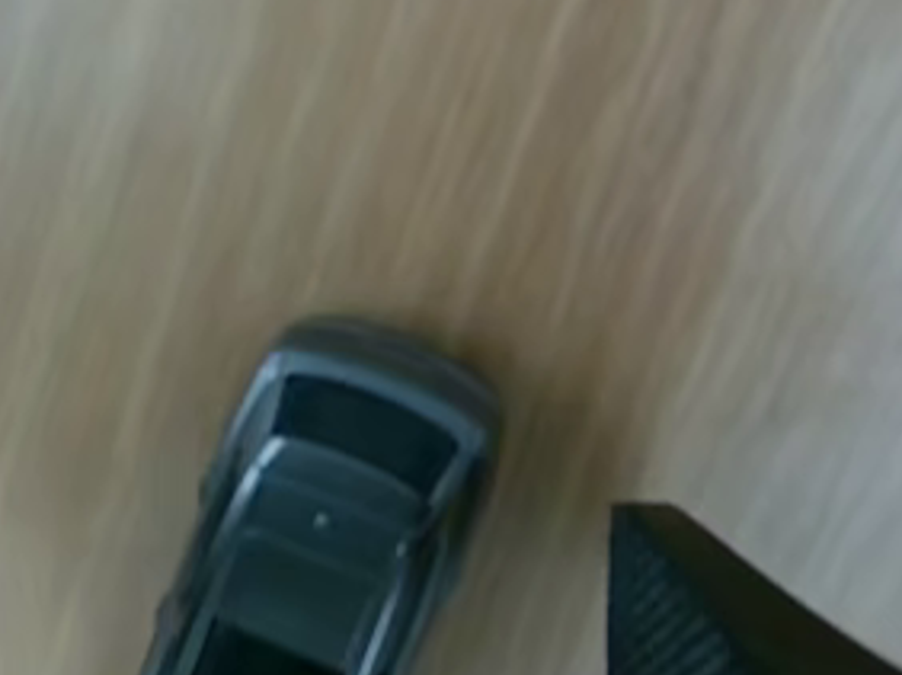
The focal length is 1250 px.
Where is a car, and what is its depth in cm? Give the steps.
Location: (343, 487)
Endpoints: (182, 576), (408, 674)
Span in the image = √((408 - 182)² + (674 - 576)²) = 246 px
Actual span ≈ 2.4 cm
Depth = focal length × actual span / span in the image = 1250 × 2.4 / 246 = 12.2 cm
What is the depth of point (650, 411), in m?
0.124
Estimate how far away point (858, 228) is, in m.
0.118
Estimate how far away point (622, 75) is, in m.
0.116
